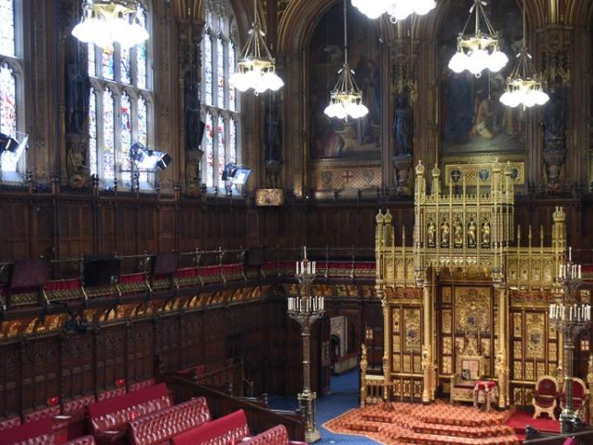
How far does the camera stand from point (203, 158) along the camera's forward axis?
23.0 m

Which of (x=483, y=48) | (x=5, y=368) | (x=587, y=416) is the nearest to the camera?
(x=483, y=48)

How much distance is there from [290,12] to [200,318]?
10375 mm

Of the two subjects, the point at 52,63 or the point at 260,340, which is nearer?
the point at 52,63

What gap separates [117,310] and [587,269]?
1185 centimetres

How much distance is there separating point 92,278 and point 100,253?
1.69 meters

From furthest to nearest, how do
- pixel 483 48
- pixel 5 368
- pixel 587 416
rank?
pixel 587 416
pixel 5 368
pixel 483 48

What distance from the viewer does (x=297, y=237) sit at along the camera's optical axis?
2525cm

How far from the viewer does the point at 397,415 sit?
67.0ft

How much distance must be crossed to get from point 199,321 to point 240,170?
4674mm

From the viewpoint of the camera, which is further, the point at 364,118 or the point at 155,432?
the point at 364,118

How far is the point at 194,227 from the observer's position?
2211cm

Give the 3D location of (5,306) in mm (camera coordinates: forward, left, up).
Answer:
(15214, 5465, -1588)

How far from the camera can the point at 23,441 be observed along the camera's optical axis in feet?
48.3

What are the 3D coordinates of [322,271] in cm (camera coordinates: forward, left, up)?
(2357, -79, -146)

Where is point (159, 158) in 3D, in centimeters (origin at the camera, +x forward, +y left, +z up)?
(1967, 334, 155)

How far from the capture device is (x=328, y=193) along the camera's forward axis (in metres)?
25.3

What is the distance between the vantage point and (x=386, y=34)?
79.0ft

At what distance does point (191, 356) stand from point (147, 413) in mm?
3347

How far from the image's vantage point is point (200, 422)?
58.7ft

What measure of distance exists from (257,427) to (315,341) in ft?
19.8

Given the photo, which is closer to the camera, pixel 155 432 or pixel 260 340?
pixel 155 432

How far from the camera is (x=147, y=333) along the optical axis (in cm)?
1936
